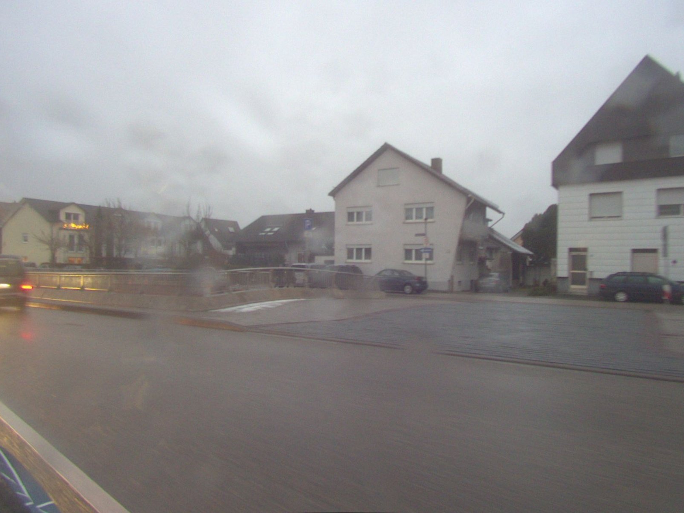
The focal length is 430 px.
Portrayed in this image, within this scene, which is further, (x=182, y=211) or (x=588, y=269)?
(x=182, y=211)

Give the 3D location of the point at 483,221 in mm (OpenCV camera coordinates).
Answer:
(11944, -2852, 35815)

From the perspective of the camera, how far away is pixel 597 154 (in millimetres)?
23994

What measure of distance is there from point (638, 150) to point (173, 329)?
24771 millimetres

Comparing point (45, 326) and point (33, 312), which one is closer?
point (45, 326)

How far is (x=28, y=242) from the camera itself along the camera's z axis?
54494 millimetres

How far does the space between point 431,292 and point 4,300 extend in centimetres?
2181

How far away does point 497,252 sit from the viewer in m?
42.0

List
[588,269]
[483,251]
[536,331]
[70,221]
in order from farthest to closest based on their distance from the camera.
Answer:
[70,221] → [483,251] → [588,269] → [536,331]

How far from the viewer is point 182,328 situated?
9800mm

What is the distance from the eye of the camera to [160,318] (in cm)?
1096

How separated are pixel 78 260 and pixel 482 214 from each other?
49.3 metres

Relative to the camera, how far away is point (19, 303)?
12629 mm

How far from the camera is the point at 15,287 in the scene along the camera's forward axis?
493 inches

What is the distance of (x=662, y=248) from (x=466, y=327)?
19827 mm

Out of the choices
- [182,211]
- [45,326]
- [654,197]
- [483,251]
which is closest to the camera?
[45,326]

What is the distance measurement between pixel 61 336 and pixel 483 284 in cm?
2551

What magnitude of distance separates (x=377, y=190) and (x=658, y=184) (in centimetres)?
1660

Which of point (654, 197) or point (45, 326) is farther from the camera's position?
point (654, 197)

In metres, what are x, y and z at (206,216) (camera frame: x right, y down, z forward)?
(-9.48, -2.74, 29.98)

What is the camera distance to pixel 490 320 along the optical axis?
30.1ft

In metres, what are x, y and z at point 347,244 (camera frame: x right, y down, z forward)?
(0.44, -0.90, 32.24)

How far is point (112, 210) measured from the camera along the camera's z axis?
52.6 metres
